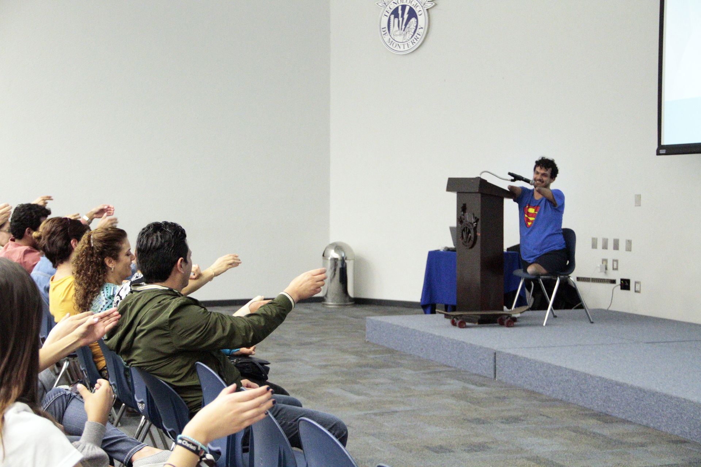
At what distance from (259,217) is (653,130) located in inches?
194

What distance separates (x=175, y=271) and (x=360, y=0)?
739cm

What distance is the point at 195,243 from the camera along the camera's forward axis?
8.65m

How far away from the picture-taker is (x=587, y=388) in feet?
13.0

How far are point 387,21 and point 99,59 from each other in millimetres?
3540

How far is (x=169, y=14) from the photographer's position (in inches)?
332

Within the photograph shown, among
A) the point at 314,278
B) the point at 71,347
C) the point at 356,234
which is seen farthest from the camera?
the point at 356,234

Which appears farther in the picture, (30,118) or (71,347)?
(30,118)

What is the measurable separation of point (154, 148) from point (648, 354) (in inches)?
242

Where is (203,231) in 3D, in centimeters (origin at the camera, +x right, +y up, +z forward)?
(-187, 3, 870)

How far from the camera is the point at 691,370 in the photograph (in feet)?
12.8

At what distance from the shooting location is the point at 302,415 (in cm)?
226

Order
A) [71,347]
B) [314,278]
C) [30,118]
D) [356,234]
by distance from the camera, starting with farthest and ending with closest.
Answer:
1. [356,234]
2. [30,118]
3. [314,278]
4. [71,347]

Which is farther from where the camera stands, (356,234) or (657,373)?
(356,234)

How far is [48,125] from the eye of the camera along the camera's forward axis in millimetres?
7840

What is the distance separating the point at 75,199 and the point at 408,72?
14.1 feet

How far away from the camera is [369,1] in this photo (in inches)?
349

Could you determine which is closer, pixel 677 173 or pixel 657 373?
pixel 657 373

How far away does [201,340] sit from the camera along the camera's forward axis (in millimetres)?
2162

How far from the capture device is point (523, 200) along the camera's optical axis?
19.6 ft

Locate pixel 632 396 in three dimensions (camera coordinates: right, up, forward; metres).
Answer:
(1.51, -0.87, 3.67)

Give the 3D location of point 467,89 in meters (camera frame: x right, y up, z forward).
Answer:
(1.38, 1.69, 8.04)

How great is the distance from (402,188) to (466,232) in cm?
315
